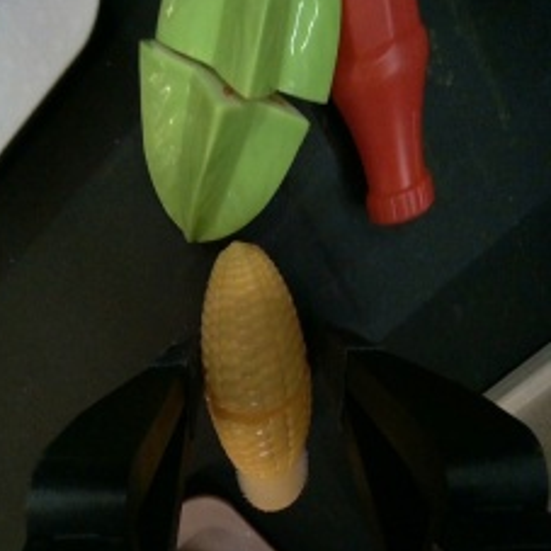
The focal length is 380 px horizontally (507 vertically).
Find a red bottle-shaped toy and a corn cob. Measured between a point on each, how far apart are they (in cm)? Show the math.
Red bottle-shaped toy: at (384, 112), depth ≈ 11.7 cm
Corn cob: at (260, 379), depth ≈ 12.7 cm
Offset in the image plane ≈ 7.4 cm
Depth offset = 12.7 - 11.7 = 1.0 cm
Distance = √(offset in the image plane² + depth offset²) = √(7.4² + 1.0²) = 7.5 cm
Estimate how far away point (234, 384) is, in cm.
12.9
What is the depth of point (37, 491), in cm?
7.1
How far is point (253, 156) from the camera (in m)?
0.114
